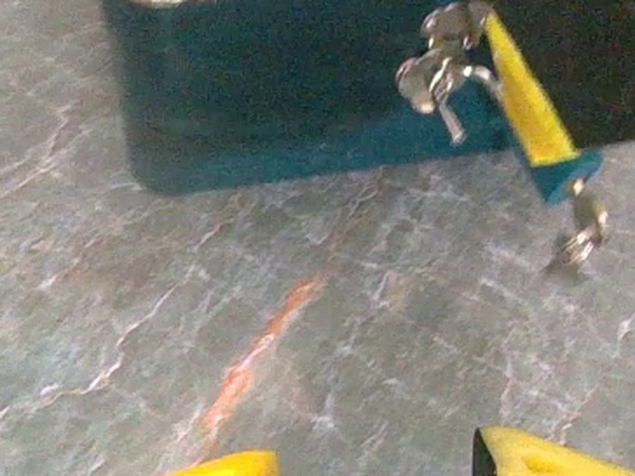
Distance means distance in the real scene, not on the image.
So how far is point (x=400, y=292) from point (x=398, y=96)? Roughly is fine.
approx 57 mm
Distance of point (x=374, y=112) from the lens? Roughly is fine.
About 197 mm.
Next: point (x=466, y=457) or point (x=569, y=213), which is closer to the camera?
It's point (x=466, y=457).
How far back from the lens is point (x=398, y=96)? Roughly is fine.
It's 193 mm away.
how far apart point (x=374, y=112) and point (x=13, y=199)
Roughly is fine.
~106 mm
